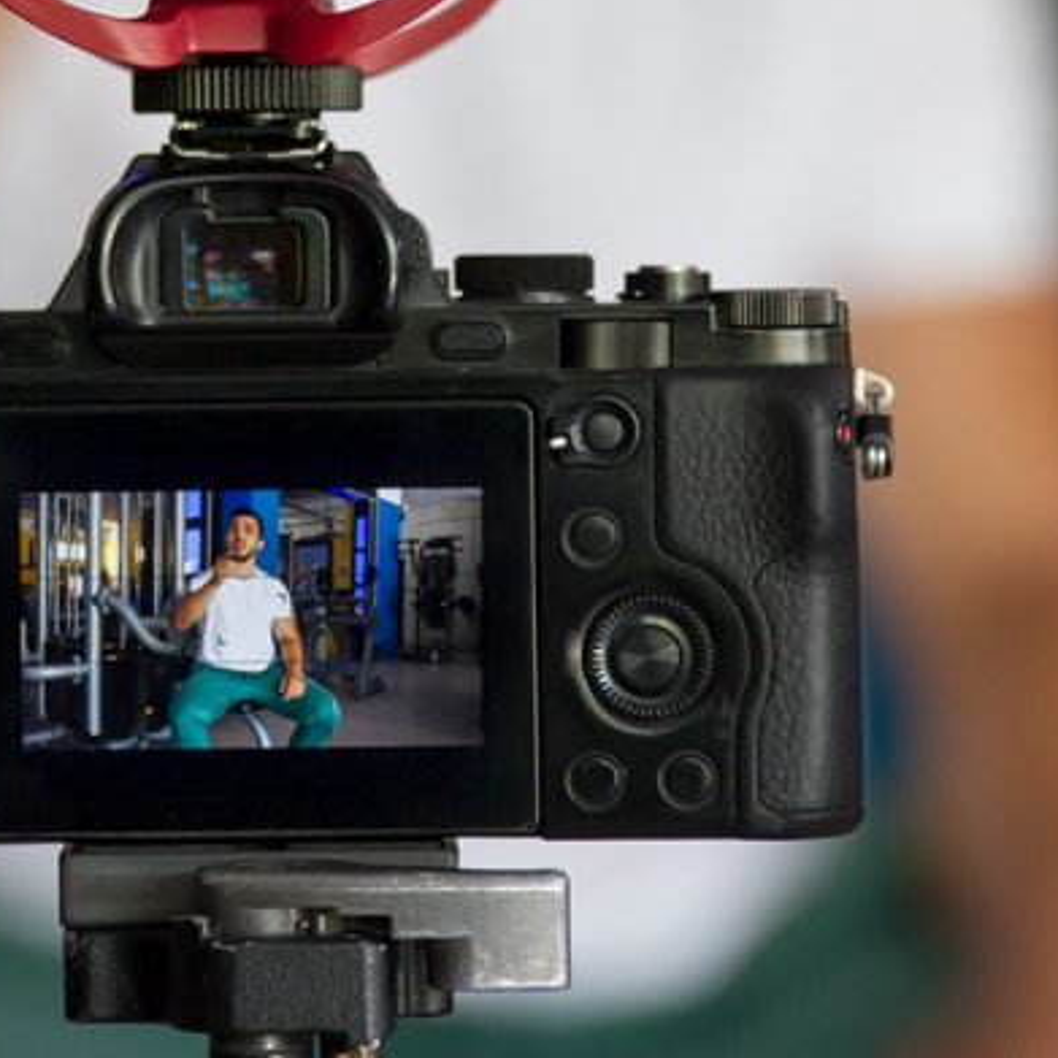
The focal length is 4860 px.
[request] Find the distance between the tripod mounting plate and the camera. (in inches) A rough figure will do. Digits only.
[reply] 25
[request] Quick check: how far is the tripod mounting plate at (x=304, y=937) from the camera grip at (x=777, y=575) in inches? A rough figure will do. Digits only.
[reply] 3
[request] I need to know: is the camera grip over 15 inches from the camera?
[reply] yes
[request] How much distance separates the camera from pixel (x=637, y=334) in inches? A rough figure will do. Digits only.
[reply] 26
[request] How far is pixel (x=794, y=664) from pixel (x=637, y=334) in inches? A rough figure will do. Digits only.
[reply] 2
